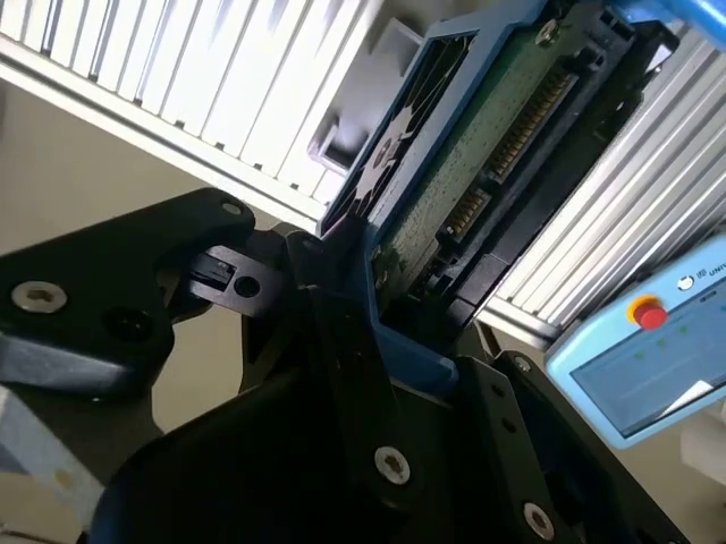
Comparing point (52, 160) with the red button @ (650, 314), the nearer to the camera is the red button @ (650, 314).
